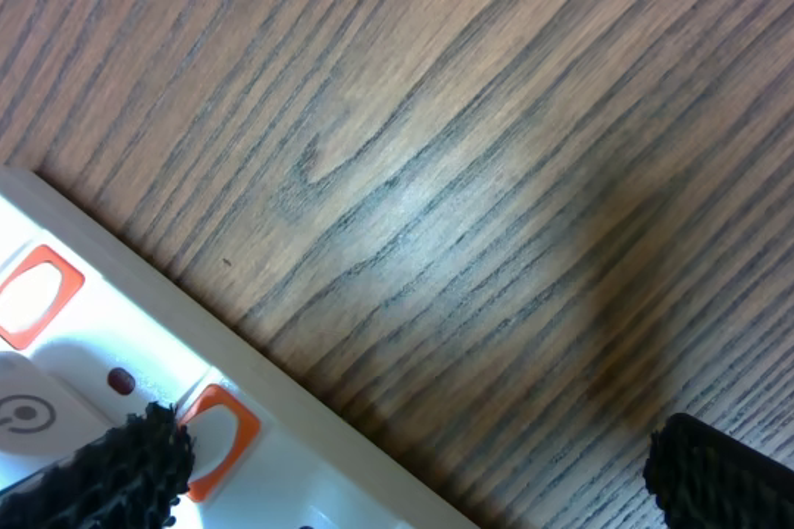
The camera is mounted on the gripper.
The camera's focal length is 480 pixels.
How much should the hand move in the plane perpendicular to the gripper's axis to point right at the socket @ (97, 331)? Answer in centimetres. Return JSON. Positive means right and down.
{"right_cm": -7.6, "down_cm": -1.2}
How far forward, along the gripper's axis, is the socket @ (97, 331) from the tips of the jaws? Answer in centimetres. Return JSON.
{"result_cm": 1.9}
